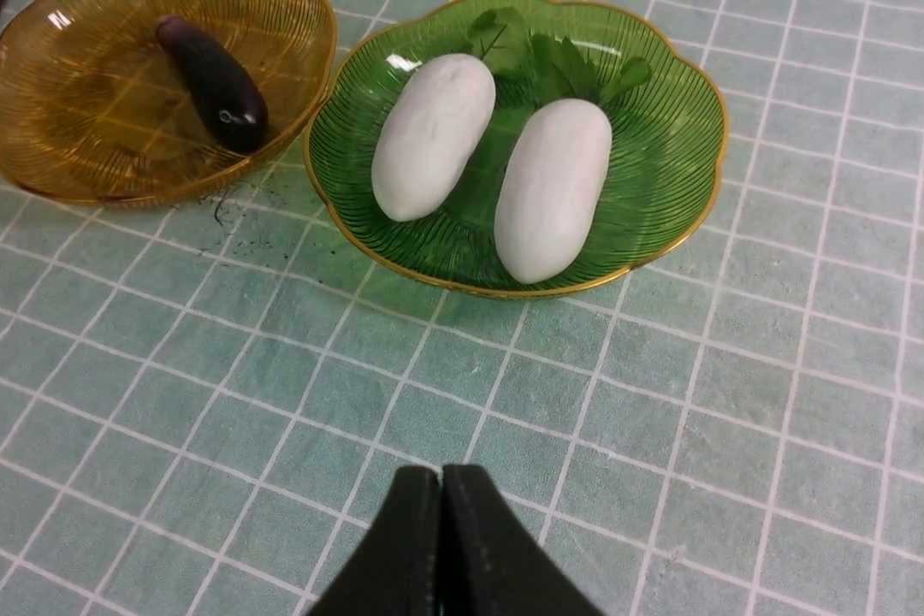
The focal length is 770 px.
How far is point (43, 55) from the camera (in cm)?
57.2
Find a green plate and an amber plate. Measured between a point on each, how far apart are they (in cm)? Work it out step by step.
Green plate: pixel (669, 116), depth: about 49.3 cm
Amber plate: pixel (84, 122), depth: about 55.4 cm
Gap in the image plane: about 39.6 cm
Depth gap = 55.4 - 49.3 = 6.1 cm
Distance = sqrt(gap in the image plane^2 + depth gap^2) = sqrt(39.6^2 + 6.1^2) = 40.1 cm
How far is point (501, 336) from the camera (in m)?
0.434
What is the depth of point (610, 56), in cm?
50.5
